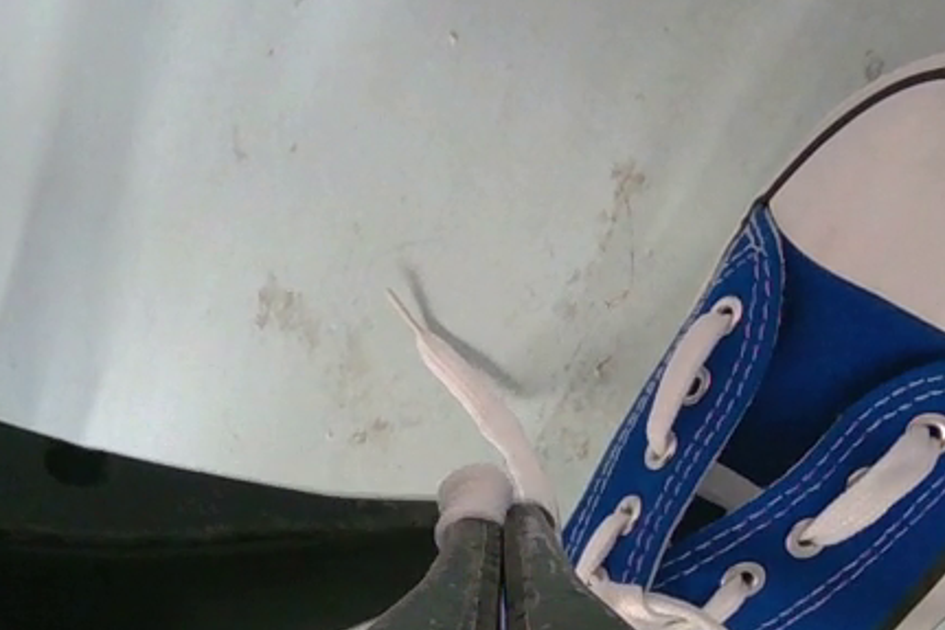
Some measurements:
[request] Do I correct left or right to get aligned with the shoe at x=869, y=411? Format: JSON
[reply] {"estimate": "right"}
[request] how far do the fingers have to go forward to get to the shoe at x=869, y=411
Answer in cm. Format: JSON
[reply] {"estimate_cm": 4.2}
